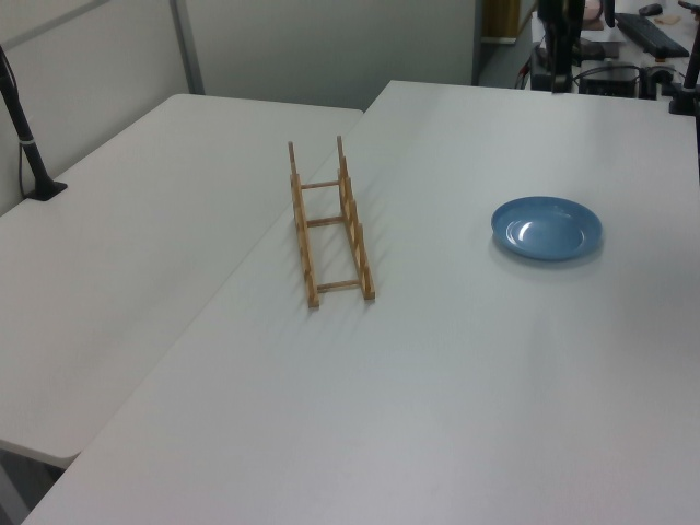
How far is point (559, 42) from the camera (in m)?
1.087
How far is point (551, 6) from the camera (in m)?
1.087
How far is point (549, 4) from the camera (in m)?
1.089
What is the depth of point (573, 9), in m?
1.085
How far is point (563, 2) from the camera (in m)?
1.086
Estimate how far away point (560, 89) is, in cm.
115.1
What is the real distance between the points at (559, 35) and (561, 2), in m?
0.052
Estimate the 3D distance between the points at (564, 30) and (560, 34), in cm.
1.0
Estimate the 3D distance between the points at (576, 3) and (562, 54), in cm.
8.1
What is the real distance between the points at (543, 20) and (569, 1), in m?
0.051
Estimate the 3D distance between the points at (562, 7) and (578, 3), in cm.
2.6
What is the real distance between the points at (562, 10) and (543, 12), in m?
0.033
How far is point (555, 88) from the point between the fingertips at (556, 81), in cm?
5.1
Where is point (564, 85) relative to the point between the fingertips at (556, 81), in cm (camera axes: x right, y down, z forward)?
0.0, 2.1, -4.8
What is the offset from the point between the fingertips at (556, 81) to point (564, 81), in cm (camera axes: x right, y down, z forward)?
-0.1, 1.4, -5.3
